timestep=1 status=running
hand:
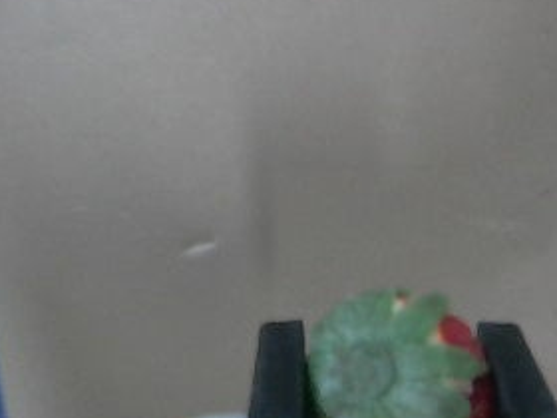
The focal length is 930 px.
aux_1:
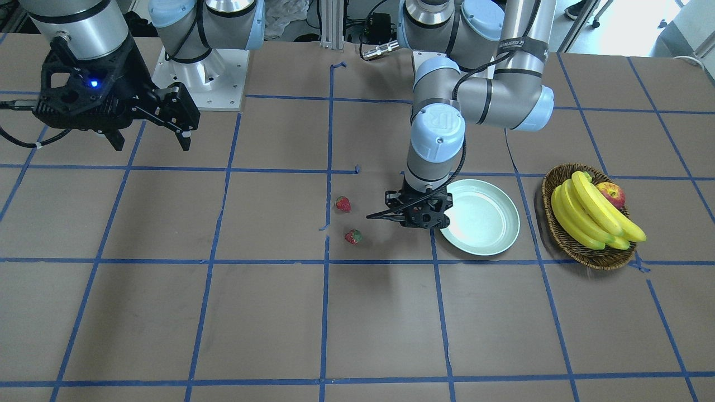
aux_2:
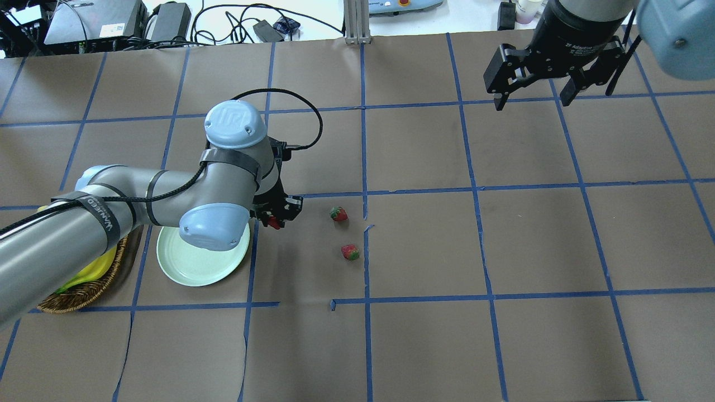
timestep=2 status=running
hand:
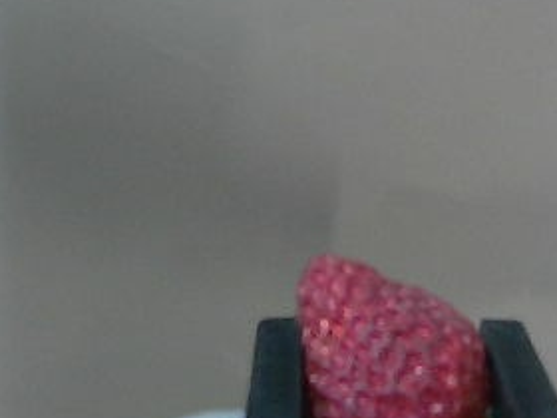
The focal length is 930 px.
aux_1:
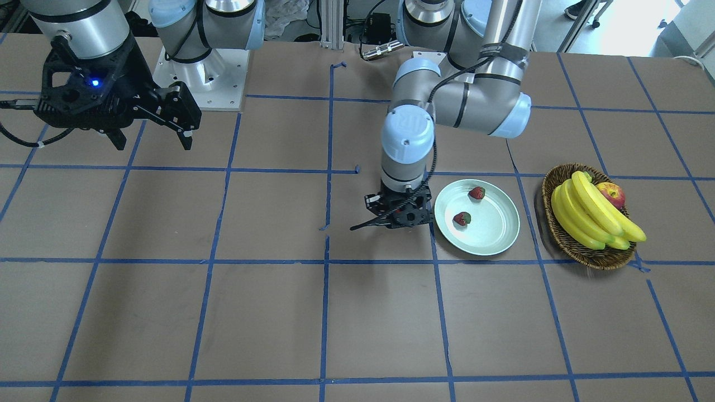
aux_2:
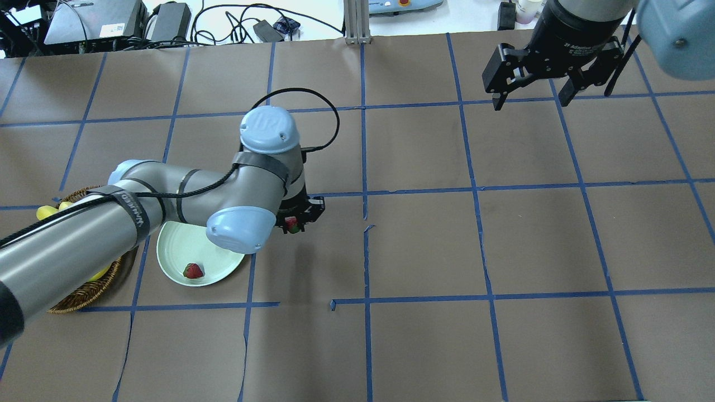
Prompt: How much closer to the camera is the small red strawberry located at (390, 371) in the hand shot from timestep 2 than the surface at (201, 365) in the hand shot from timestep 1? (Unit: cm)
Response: 6.1 centimeters

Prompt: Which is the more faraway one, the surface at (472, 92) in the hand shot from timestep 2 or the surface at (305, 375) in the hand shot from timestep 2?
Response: The surface at (472, 92) in the hand shot from timestep 2

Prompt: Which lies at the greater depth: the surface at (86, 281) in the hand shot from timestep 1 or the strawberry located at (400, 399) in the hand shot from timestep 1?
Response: The surface at (86, 281) in the hand shot from timestep 1

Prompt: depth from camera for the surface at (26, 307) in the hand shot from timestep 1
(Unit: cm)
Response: 19.5 centimeters

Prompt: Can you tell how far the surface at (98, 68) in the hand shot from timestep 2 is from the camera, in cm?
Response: 17.2 centimeters

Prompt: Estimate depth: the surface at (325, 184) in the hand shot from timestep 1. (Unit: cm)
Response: 18.3 centimeters

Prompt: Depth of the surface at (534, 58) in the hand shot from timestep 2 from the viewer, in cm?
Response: 16.4 centimeters

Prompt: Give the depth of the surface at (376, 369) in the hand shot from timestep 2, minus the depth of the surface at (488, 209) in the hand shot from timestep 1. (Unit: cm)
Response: -4.5 centimeters

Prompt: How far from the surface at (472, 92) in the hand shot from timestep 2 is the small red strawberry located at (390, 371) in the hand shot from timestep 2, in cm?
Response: 5.7 centimeters

